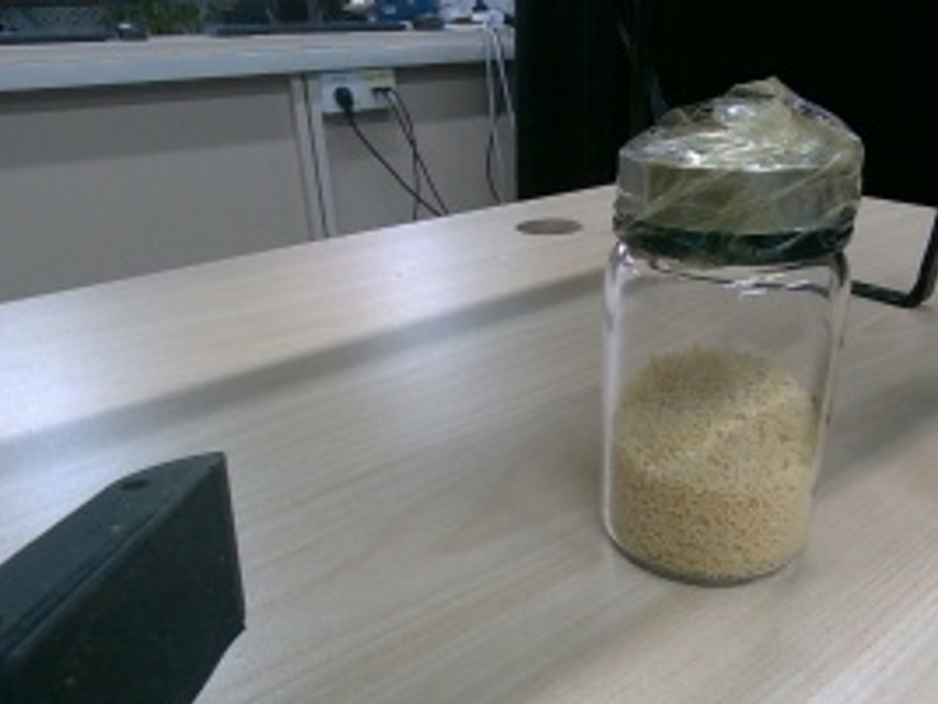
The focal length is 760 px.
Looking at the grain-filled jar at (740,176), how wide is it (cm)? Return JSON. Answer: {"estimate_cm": 5.6}
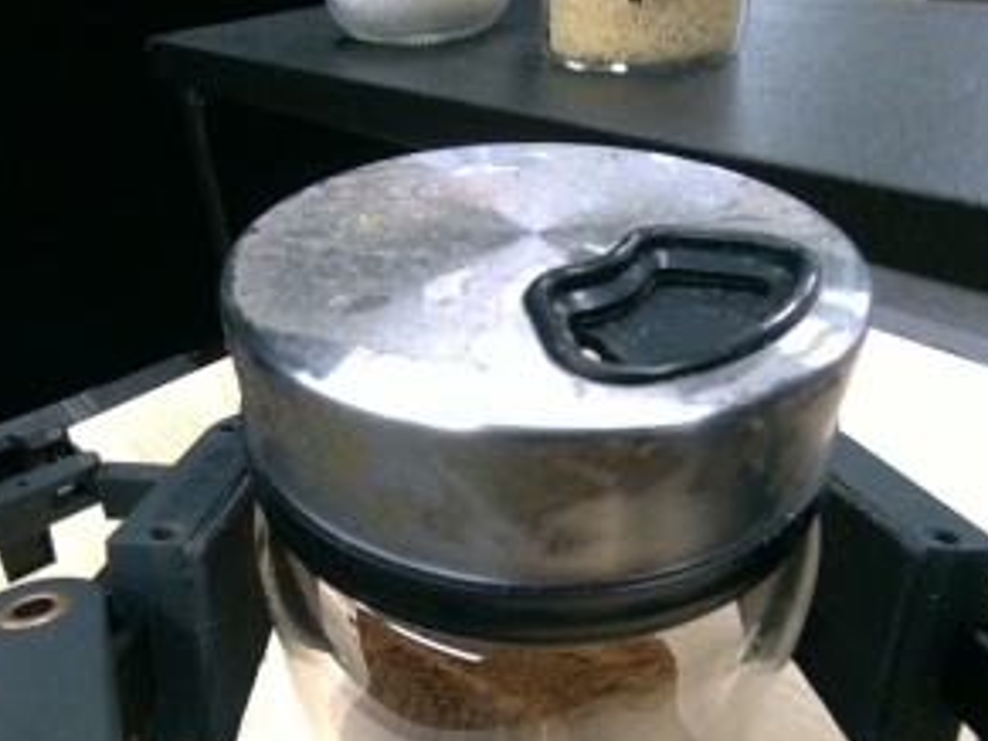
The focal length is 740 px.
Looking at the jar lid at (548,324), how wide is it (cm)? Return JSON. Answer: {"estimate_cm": 5.1}
